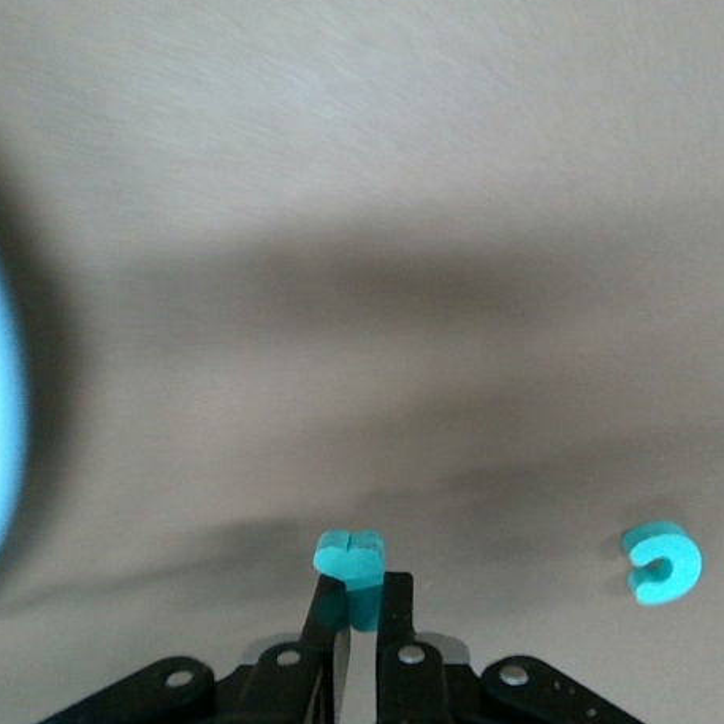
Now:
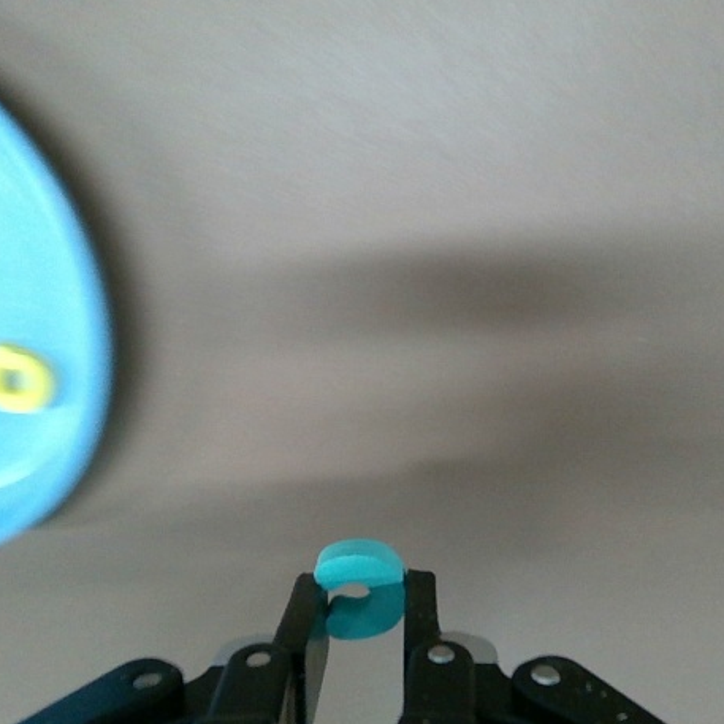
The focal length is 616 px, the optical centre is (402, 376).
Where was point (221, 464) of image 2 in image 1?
[194, 510]
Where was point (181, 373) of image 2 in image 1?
[128, 394]
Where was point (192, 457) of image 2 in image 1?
[154, 504]
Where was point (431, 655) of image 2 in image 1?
on the gripper
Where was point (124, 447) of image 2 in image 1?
[58, 502]
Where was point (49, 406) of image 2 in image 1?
out of view
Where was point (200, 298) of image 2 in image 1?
[146, 289]
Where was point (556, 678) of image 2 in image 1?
on the gripper
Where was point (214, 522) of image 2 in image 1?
[192, 585]
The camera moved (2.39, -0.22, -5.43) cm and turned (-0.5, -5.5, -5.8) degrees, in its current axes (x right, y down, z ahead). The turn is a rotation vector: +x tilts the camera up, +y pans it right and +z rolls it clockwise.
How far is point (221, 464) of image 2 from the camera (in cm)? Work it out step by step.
In image 1: (194, 510)
Lens distortion: small
With the camera's turn undone = (194, 510) rotated by (0.5, 5.5, 5.8) degrees = (247, 483)
Parallax in x = 247 - 221 = 26 px
Pixels from centre = 247 - 402 = -155 px
Depth = (focal length × move right - pixels from centre × move ahead) / parallax = (616 × 2.39 - (-155) × (-5.43)) / 26 = (1472.24 - 841.65) / 26 = 630.59 / 26 = 24.3 cm
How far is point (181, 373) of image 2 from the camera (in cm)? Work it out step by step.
In image 1: (128, 394)
Lens distortion: small
With the camera's turn undone = (128, 394) rotated by (0.5, 5.5, 5.8) degrees = (196, 364)
Parallax in x = 196 - 181 = 15 px
Pixels from centre = 196 - 402 = -206 px
Depth = (focal length × move right - pixels from centre × move ahead) / parallax = (616 × 2.39 - (-206) × (-5.43)) / 15 = (1472.24 - 1118.58) / 15 = 353.66 / 15 = 23.6 cm
